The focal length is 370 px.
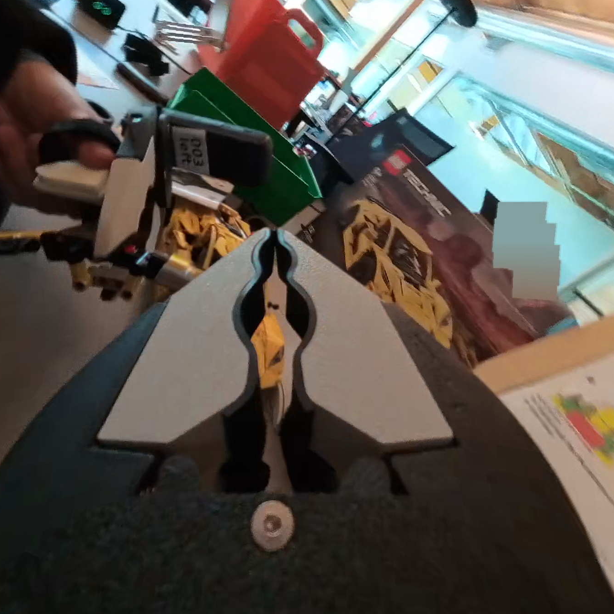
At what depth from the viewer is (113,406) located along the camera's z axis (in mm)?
69

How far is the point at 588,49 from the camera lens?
3249 mm

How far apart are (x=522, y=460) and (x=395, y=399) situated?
2.1 centimetres

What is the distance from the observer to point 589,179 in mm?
4411

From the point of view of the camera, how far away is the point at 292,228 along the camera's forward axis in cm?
76.4

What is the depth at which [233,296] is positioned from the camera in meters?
0.097

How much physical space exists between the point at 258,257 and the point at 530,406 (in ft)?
1.359

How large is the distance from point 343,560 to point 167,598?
0.071ft

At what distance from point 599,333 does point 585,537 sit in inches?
18.73

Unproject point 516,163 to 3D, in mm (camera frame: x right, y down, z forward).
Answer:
(2530, -1779, 4553)

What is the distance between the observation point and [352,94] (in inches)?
155.03

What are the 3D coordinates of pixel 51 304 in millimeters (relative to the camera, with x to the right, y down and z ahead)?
(-188, -3, 257)

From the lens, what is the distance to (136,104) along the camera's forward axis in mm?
576

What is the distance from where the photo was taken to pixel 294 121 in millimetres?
1442

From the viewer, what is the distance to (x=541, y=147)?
483.9 cm

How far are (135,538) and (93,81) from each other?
2.201 feet

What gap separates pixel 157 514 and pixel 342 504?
0.084 ft

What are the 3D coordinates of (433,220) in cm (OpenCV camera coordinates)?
(19.0, -13.7, 57.1)
